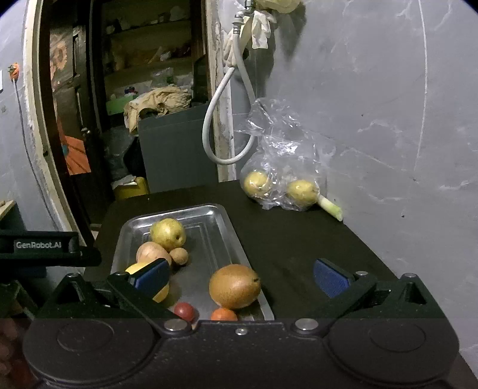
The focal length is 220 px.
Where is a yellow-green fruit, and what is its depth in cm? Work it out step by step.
Location: (302, 191)
Opposite edges: (299, 205), (305, 180)
Apparent size = √((305 - 299)² + (205 - 180)²) = 26 px
Physical size ≈ 5.1 cm
Depth = focal length · physical size / apparent size = 220 · 5.1 / 26 = 43.2 cm
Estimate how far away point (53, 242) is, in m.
0.105
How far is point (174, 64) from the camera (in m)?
1.590
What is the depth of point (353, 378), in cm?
3.2
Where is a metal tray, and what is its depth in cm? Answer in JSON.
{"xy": [213, 246], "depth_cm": 35.6}
